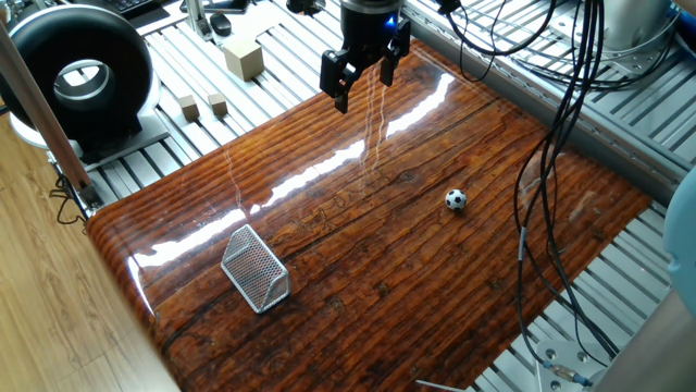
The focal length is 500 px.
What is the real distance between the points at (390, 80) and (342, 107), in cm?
9.3
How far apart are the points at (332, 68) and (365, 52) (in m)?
0.052
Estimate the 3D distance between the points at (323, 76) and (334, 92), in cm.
2.4
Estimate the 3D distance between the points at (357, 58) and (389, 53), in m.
0.058
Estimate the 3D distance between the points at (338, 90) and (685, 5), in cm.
41.1
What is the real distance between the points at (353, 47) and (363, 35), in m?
0.026
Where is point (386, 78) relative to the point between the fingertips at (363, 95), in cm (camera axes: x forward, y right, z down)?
0.9, 3.4, -2.6
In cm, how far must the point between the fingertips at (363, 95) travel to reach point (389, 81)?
4.5
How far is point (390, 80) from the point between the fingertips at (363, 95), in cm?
4.7
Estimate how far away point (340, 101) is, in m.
0.704
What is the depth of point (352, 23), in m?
0.617
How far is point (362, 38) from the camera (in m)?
0.627
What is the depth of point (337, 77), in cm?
65.6
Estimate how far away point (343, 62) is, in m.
0.683
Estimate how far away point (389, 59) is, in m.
0.702
